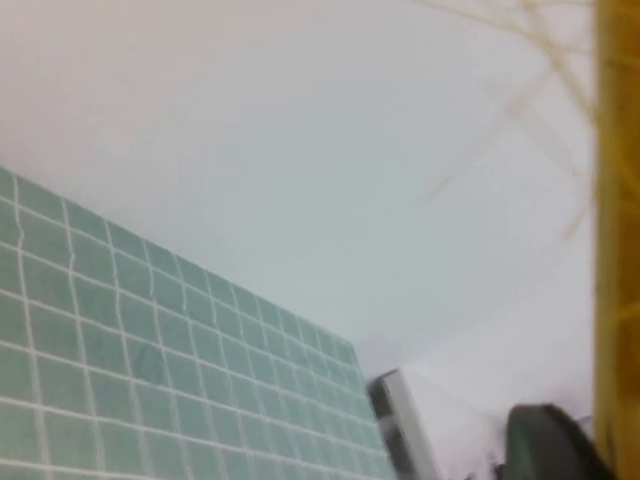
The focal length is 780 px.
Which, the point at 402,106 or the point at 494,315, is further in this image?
the point at 494,315

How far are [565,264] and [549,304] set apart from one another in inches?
3.41

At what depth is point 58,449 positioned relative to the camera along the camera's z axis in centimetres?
49.8

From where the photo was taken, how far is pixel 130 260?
2.287ft

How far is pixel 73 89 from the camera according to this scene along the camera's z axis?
559 mm

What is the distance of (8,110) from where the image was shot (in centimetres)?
55.5

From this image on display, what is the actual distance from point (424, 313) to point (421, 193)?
24.8cm

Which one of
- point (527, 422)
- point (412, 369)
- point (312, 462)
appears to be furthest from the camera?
point (412, 369)

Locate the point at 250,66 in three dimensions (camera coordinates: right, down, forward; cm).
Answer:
(-5.2, -13.1, 59.5)

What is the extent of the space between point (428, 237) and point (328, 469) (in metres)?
0.270

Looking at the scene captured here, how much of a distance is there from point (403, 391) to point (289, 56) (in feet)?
2.067

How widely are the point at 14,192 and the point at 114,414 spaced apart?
7.46 inches

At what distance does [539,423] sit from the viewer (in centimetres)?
10.3

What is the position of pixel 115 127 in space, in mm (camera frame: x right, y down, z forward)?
(-154, -85, 597)

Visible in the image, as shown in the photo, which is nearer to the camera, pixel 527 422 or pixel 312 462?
pixel 527 422

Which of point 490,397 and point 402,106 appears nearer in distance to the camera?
point 402,106

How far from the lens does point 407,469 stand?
1052 mm

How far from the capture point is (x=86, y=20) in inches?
20.52

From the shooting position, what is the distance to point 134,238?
726 millimetres

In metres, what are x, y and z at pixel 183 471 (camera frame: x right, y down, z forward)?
(-0.105, 0.178, 0.596)

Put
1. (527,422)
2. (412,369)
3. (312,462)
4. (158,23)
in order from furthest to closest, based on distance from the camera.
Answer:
(412,369), (312,462), (158,23), (527,422)

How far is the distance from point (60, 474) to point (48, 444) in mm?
20

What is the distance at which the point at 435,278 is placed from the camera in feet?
3.044
